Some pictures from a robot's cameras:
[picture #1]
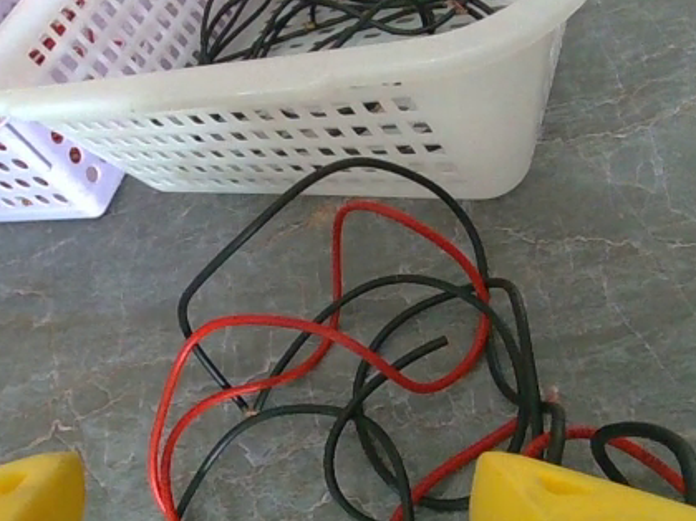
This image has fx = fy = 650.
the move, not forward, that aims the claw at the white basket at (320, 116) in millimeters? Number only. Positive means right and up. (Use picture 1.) [+14, +16]
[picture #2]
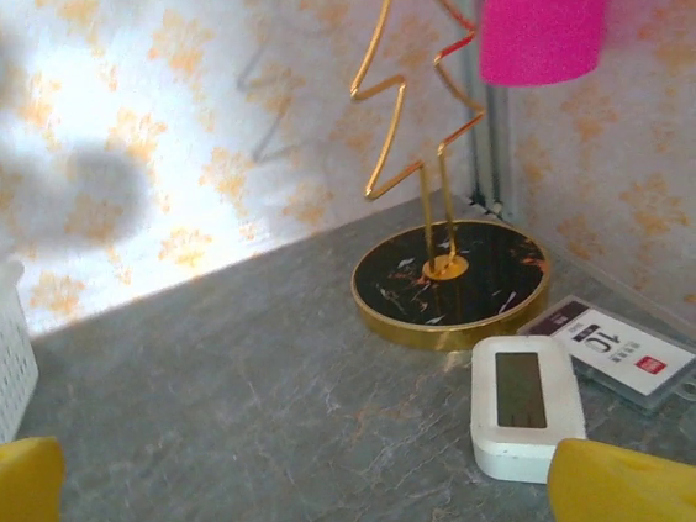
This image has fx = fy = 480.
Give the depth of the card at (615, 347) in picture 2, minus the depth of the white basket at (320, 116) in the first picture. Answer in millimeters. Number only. 79
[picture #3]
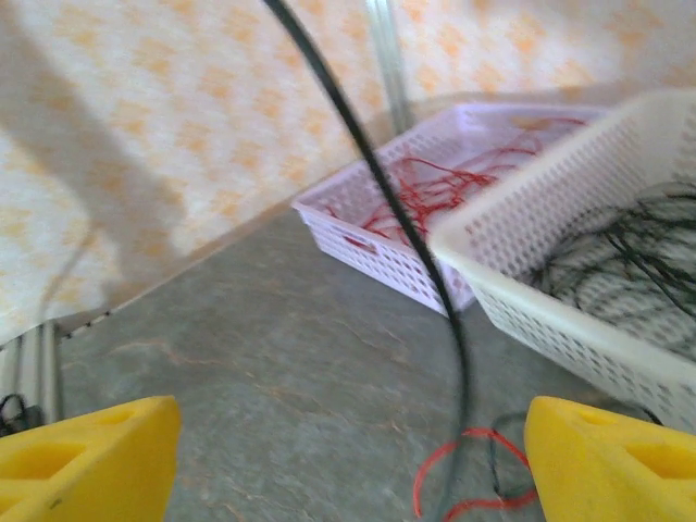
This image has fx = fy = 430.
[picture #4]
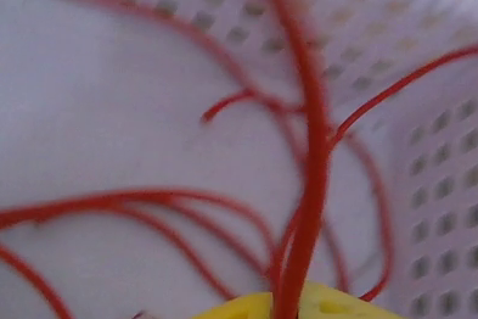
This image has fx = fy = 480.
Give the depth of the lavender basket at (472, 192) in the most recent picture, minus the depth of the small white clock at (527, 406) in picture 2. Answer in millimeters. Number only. -86
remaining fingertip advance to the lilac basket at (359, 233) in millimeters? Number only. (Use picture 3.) 331
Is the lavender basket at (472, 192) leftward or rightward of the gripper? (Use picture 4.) right
